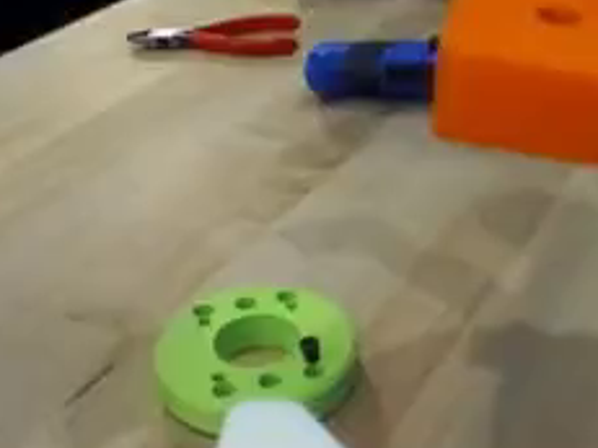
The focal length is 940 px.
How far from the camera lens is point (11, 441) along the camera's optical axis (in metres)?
0.417

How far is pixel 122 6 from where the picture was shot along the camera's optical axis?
0.870 metres

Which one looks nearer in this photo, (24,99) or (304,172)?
(304,172)

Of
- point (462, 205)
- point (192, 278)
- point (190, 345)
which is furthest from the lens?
point (462, 205)

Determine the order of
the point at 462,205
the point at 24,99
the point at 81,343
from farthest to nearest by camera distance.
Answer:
the point at 24,99
the point at 462,205
the point at 81,343

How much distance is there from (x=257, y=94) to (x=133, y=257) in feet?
0.688

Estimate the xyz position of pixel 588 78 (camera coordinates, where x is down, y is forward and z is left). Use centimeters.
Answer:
(-2.5, 16.0, -5.0)

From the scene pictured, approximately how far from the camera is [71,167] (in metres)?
0.624

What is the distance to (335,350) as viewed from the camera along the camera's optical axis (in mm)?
415

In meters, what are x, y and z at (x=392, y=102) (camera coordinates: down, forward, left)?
(-0.086, 0.677, -0.067)

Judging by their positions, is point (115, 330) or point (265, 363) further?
point (115, 330)

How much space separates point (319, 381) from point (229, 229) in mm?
166

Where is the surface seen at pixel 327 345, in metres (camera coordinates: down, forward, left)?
(0.054, 0.419, -0.013)

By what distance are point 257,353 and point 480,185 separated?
19.8 centimetres

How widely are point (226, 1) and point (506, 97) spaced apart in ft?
2.410

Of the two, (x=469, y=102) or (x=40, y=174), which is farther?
(x=40, y=174)

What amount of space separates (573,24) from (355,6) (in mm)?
686

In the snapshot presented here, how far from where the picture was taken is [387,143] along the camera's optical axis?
2.048 feet

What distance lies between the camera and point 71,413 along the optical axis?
42.9cm

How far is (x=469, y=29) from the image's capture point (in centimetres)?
17.0

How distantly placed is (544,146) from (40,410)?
321 mm

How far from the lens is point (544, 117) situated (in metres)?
0.166

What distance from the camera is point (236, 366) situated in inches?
16.27
